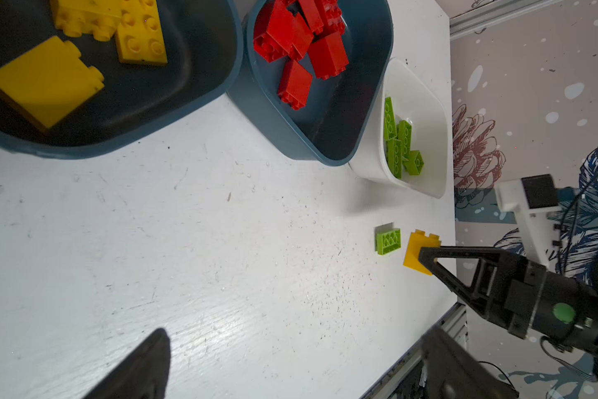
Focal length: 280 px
Prompt: How big is the sideways gap from the hand to the green brick @ (x=387, y=241), and which way? No need to be exact. Reply in plain English.
Response: Laterally, the green brick @ (x=387, y=241) lies away from the gripper tips by 153 mm right.

Prompt: Going 500 mm along the direction the fingers point: short of the green brick @ (x=387, y=241) still? Write 1 for yes and 0 for no.
Response: 0

